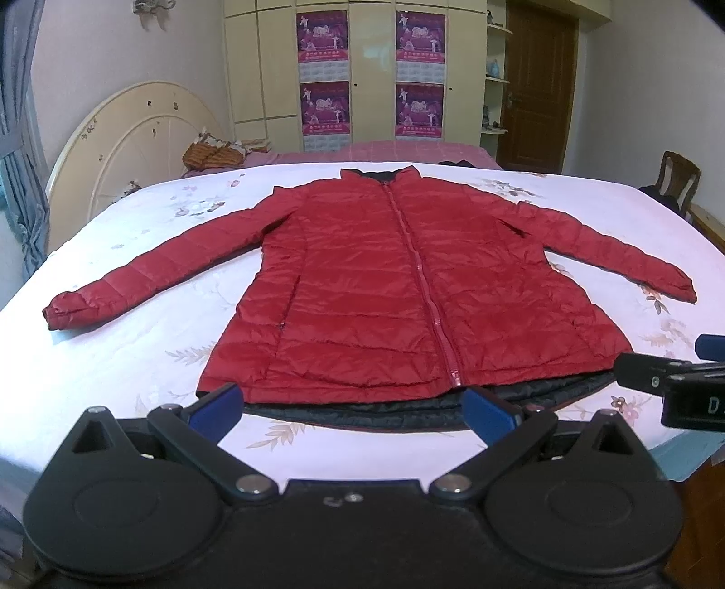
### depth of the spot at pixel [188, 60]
154.2 cm

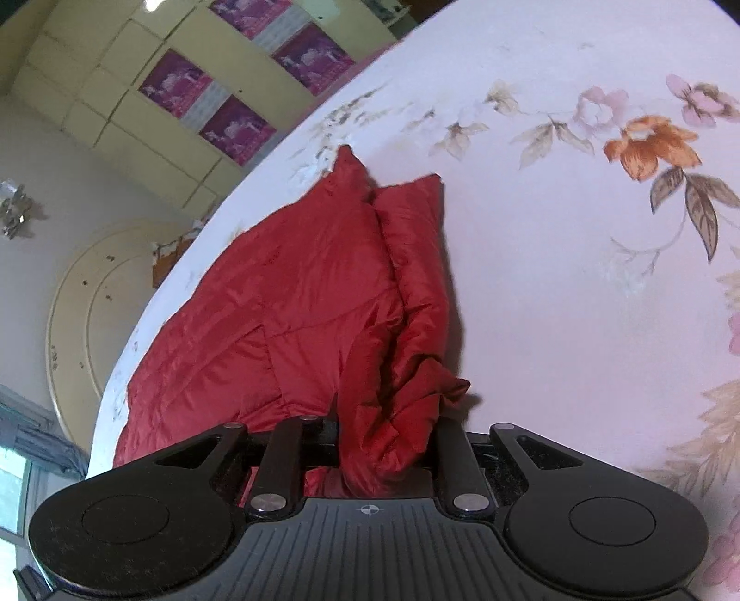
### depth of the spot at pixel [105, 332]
130.4 cm

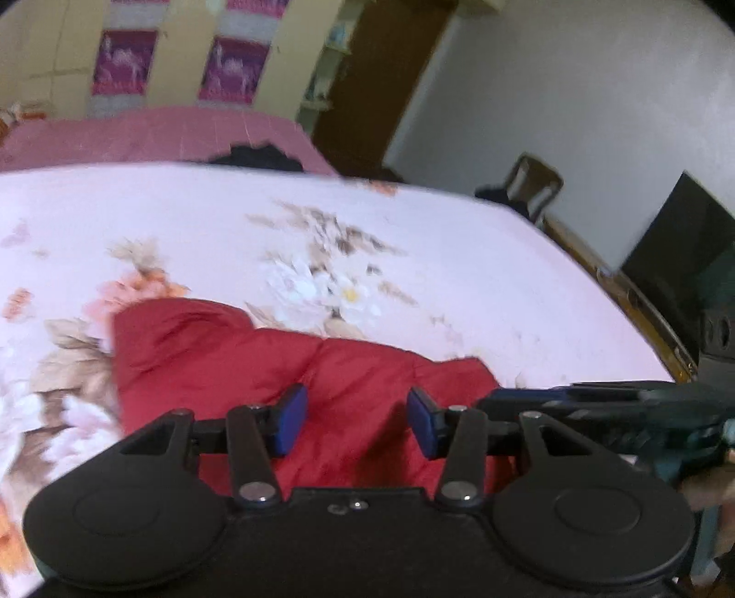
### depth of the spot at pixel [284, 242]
35.2 cm

